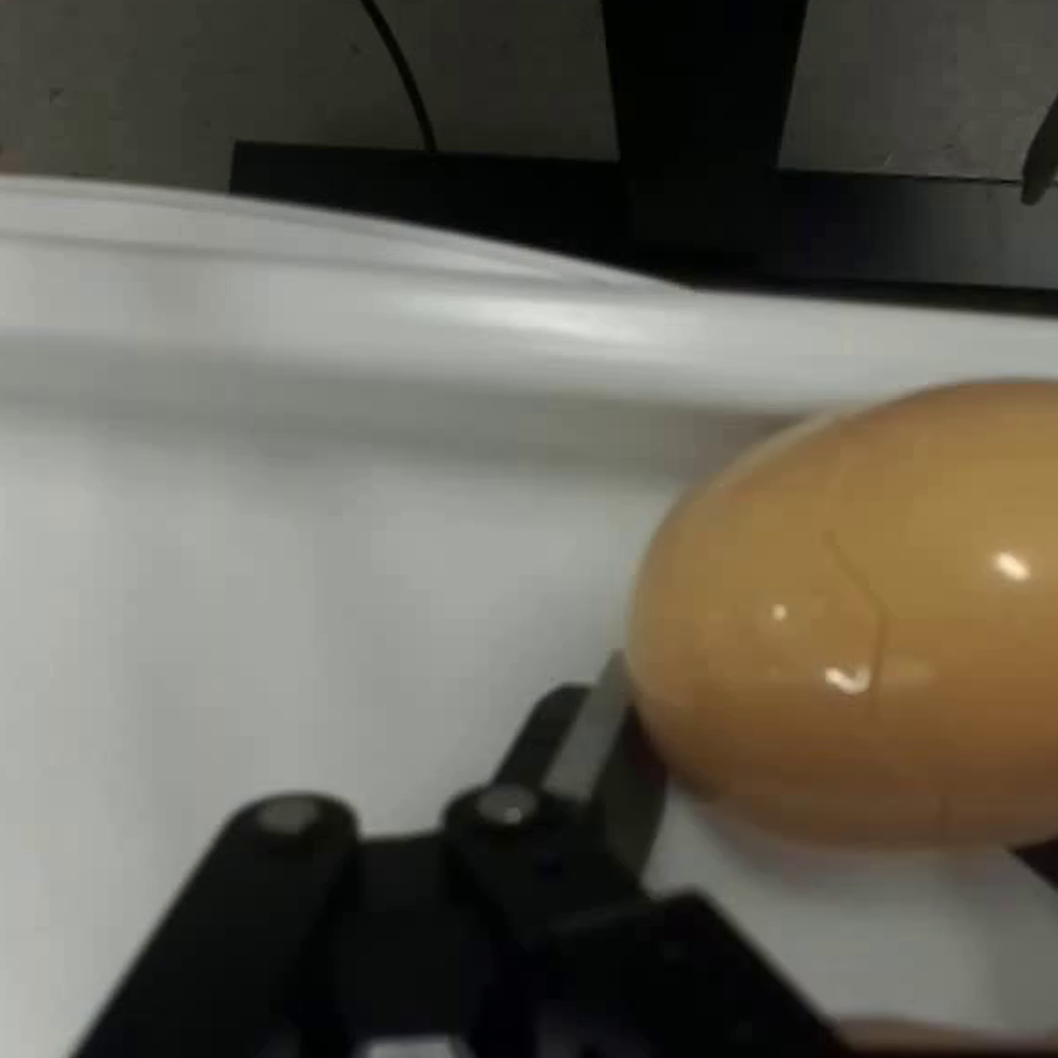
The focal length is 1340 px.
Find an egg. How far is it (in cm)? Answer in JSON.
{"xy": [972, 621], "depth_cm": 11.9}
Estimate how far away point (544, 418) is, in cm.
17.2
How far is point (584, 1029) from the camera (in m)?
0.09
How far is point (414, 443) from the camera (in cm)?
18.3
